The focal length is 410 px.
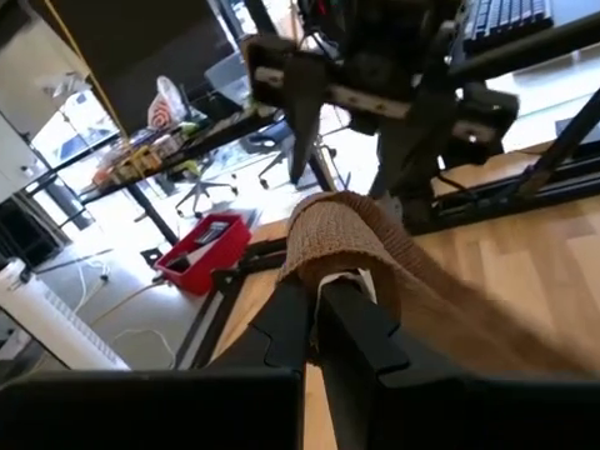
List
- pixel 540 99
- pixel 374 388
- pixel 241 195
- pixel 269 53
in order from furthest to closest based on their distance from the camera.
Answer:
1. pixel 241 195
2. pixel 540 99
3. pixel 269 53
4. pixel 374 388

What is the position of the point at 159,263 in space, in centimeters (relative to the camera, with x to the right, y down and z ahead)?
(-102.8, 27.9, 287.3)

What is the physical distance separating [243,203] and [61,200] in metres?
2.213

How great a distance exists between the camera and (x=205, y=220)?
3089 mm

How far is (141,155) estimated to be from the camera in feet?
7.654

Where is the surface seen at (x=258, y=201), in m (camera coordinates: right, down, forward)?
(-0.360, -0.194, 3.413)

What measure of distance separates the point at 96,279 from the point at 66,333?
2425mm

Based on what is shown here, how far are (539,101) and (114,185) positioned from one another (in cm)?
257.0

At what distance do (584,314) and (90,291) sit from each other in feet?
12.660

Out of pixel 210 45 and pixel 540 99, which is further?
pixel 210 45

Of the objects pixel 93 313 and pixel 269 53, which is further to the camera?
pixel 93 313

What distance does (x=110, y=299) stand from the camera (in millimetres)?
3249

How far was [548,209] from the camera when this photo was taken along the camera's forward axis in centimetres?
61.2

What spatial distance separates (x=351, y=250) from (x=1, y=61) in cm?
442.7

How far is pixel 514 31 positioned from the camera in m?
0.831

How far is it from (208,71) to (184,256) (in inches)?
58.29

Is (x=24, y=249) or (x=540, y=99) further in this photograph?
(x=24, y=249)

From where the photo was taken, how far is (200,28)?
3029mm

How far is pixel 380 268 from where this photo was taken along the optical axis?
0.349ft

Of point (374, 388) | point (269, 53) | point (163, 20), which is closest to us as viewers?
point (374, 388)

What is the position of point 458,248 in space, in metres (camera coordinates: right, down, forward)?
(0.239, 0.035, 0.633)

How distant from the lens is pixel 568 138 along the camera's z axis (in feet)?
1.844

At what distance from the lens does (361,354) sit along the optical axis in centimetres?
6.7
